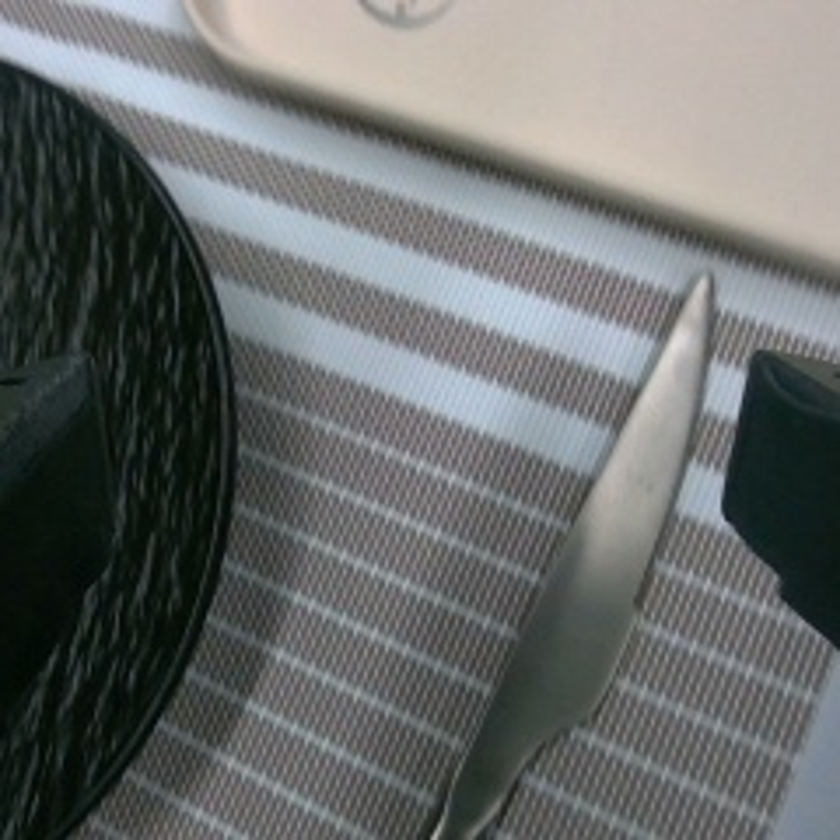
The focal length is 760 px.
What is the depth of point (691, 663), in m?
0.16
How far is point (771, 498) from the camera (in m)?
0.09
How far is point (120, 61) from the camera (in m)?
0.20
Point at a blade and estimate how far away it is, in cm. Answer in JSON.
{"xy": [561, 666], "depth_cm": 15.8}
